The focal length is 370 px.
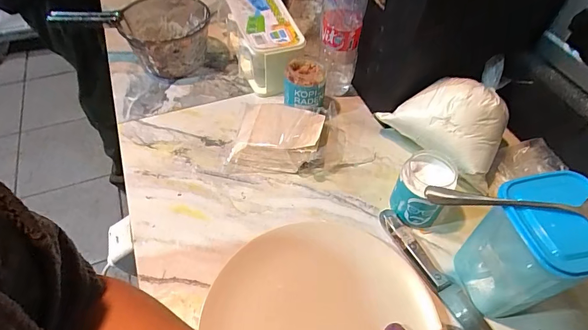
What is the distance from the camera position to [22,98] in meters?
1.992

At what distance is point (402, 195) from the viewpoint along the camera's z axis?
0.469 metres

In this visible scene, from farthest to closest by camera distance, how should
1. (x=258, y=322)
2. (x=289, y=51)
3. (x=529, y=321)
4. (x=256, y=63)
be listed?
(x=256, y=63) → (x=289, y=51) → (x=258, y=322) → (x=529, y=321)

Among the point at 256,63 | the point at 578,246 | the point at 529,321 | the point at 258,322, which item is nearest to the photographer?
the point at 578,246

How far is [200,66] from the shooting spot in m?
0.673

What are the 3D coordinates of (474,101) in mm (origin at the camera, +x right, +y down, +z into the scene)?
(235, -83, 485)

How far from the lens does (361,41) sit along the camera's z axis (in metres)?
0.580

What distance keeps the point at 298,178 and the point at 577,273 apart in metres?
0.332

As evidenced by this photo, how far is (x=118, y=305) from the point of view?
1.019ft

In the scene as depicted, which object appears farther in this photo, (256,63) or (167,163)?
(256,63)

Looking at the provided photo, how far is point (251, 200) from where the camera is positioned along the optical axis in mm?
513

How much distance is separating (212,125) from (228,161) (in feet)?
0.280

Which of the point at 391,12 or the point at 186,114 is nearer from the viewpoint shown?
the point at 391,12

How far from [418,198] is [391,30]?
24.3 centimetres

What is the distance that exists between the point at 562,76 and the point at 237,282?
1.772ft

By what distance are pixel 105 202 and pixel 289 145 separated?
1398mm

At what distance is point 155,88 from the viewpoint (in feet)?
2.080

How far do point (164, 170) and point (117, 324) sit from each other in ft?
0.890

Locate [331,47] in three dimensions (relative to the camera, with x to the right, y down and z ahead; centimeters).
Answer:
(5.7, -18.1, 57.2)

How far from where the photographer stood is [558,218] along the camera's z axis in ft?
1.080

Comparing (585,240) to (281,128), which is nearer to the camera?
(585,240)

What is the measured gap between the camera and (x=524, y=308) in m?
0.425

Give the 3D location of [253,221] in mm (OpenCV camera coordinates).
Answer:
(-54, 74, 495)
